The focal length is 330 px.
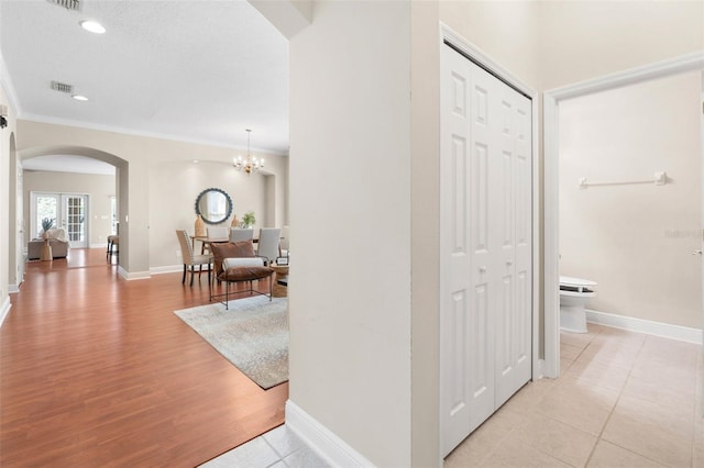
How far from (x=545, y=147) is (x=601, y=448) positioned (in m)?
1.86

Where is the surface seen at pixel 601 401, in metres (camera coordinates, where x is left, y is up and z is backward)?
(-1.59, -1.07, -2.14)

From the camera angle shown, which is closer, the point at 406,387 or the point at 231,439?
the point at 406,387

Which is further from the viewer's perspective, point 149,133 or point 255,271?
point 149,133

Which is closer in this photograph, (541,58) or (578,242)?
(541,58)

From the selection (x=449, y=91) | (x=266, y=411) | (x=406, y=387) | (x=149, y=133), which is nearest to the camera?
(x=406, y=387)

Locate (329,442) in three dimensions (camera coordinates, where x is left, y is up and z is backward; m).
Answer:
(0.11, -1.01, -1.62)

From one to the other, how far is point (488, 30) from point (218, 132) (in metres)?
5.73

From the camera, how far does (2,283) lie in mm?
4000

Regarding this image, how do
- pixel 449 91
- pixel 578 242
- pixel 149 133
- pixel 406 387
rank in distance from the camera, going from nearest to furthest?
pixel 406 387 → pixel 449 91 → pixel 578 242 → pixel 149 133

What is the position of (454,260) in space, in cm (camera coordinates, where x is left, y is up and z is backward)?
(-51, -13, -166)

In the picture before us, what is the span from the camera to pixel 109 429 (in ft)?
6.15

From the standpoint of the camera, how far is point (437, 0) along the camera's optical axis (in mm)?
1381

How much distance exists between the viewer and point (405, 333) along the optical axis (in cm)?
130

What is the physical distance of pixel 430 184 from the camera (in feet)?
4.45

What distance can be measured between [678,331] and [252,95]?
5.46 metres

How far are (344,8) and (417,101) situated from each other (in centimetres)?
64

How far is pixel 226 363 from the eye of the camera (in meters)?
2.76

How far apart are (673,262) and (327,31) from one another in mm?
3845

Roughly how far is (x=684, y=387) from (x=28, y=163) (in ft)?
48.1

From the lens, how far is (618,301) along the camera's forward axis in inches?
141

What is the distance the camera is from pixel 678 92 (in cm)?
321

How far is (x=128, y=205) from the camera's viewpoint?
636 cm
